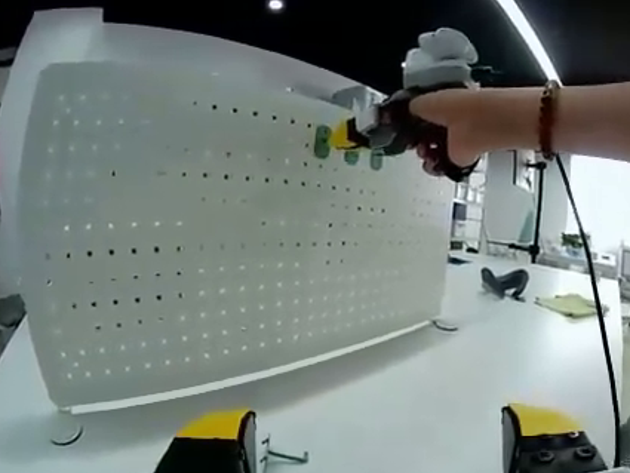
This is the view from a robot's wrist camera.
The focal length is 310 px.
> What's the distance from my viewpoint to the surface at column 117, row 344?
28.2cm
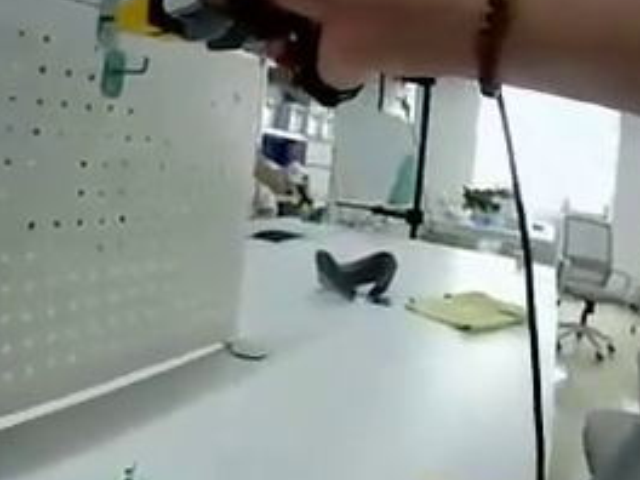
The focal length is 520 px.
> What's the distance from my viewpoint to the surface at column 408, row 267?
147.0cm
